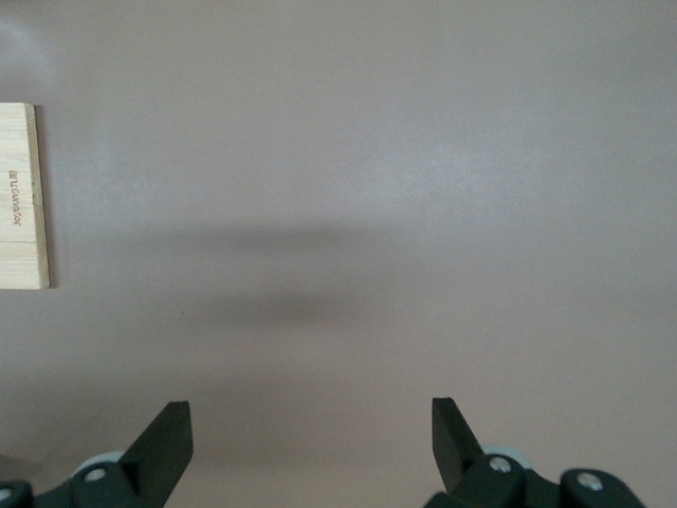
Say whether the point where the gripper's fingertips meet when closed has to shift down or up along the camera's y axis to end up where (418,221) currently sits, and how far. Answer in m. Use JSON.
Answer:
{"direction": "up", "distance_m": 0.101}

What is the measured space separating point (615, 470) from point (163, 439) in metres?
0.603

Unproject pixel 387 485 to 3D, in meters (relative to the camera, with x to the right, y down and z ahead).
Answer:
(0.062, 0.307, 0.543)

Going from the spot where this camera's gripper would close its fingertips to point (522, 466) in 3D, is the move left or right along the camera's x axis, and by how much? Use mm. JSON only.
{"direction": "right", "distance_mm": 57}

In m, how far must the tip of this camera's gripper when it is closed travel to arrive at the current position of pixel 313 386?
0.389

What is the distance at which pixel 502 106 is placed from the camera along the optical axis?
18.82 inches

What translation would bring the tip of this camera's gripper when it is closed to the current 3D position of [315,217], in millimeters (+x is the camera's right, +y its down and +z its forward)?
(-21, -107, 347)

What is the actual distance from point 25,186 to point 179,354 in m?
0.289

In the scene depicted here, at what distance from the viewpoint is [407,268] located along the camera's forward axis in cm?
50.9

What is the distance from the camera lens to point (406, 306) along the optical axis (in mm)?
514

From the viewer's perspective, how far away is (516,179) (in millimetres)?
486

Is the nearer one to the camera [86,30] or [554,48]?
[554,48]

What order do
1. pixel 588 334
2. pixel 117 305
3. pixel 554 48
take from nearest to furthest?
pixel 554 48 < pixel 588 334 < pixel 117 305

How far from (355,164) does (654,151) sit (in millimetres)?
346

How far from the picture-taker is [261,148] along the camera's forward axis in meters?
0.507

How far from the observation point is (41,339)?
0.559m

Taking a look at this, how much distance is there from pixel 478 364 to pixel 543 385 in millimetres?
85

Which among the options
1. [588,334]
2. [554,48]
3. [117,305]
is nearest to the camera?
[554,48]

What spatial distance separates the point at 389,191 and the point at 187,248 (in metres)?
0.268

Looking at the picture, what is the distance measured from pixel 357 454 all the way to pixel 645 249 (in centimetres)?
44.1

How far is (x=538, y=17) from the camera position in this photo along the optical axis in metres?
0.464

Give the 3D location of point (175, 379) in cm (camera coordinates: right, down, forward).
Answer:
(-22.4, 16.7, 55.0)

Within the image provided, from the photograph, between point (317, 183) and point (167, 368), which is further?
point (167, 368)

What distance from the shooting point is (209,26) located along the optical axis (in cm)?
49.4

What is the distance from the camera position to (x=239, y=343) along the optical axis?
1.762 feet

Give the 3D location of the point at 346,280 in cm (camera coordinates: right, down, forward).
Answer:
(0.7, 3.2, 51.7)
